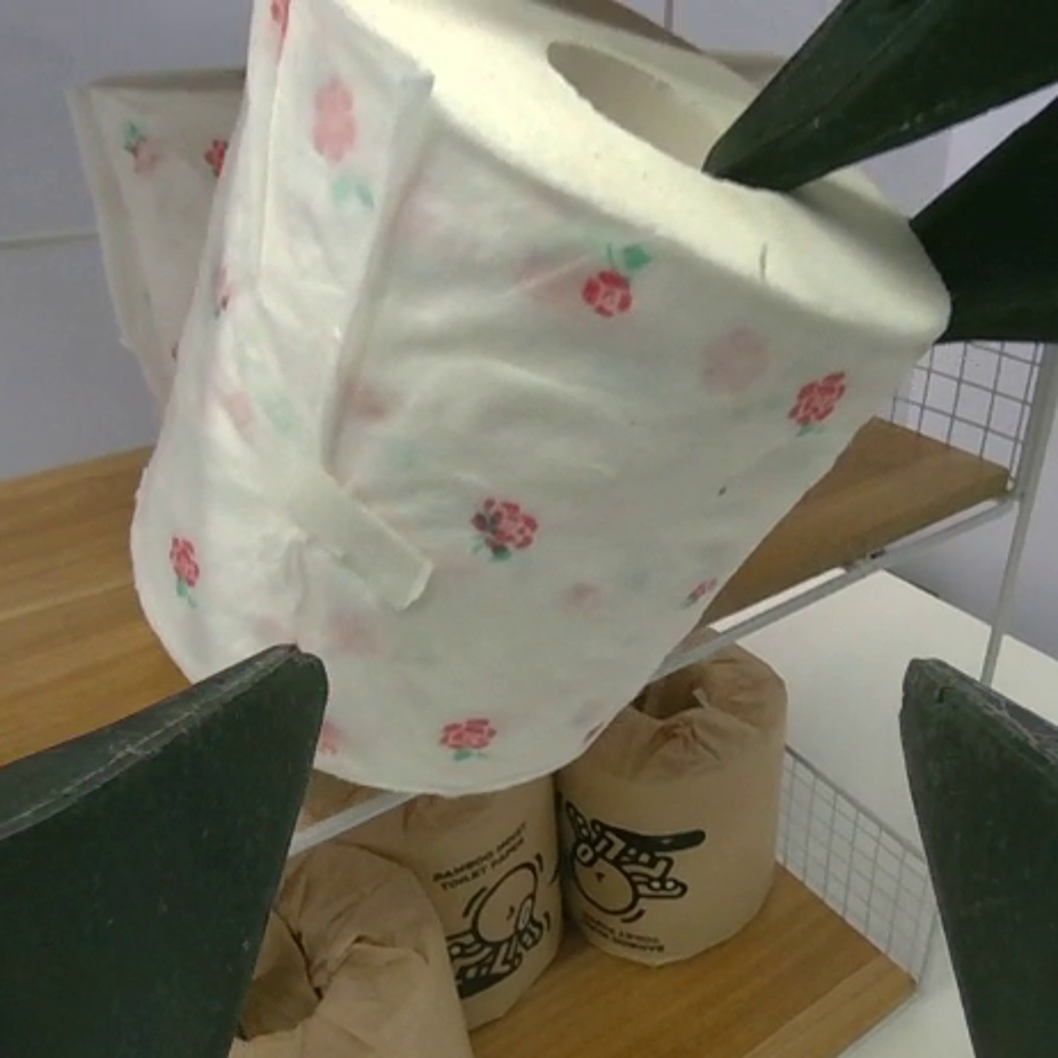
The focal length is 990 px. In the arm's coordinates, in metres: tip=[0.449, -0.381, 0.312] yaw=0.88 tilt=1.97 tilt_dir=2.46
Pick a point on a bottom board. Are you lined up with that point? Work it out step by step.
Bottom board: pixel (722, 1024)
Where the gripper would land if it went straight down: (605, 674)
Offset right in the image ≈ 0.046 m
Offset up in the image ≈ 0.151 m, ignoring height (the point only appears below the landing spot because of the viewpoint)
Image right, in the arm's axes = (cos(yaw), sin(yaw)) = (cos(0.88), sin(0.88)) = (0.637, 0.771)
Image up, in the arm's axes = (-sin(yaw), cos(yaw)) = (-0.771, 0.637)
Move = offset right * image right + offset up * image up = 0.046 * (0.637, 0.771) + 0.151 * (-0.771, 0.637) = (-0.087, 0.132) m
New position = tip + move = (0.449, -0.381) + (-0.087, 0.132) = (0.362, -0.249) m
Distance to move = sqrt((-0.087)^2 + 0.132^2) = 0.158 m
Lined up (within 0.02 m)? 0.158 >= 0.02, so no
